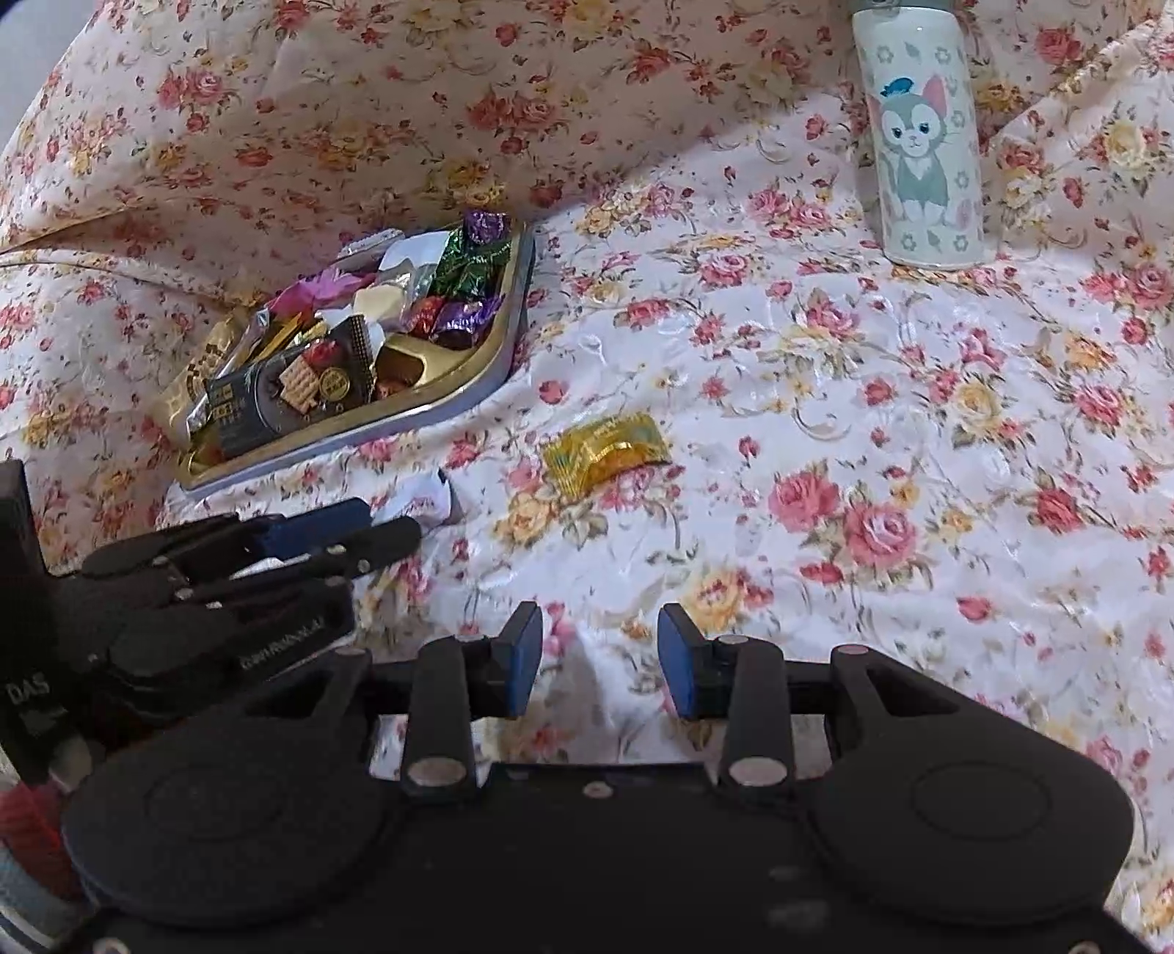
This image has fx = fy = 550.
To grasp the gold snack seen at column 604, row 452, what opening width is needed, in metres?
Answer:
It's about 0.028 m across.
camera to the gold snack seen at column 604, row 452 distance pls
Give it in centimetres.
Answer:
Somewhere near 23.5 cm.
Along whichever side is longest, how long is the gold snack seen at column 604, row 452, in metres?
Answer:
I'd say 0.055 m.
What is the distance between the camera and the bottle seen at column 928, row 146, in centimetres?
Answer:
21.0 cm or so.
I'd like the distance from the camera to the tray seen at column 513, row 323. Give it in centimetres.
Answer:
About 29.9 cm from the camera.
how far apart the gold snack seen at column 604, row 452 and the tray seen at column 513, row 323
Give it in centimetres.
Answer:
I'd say 11.3 cm.
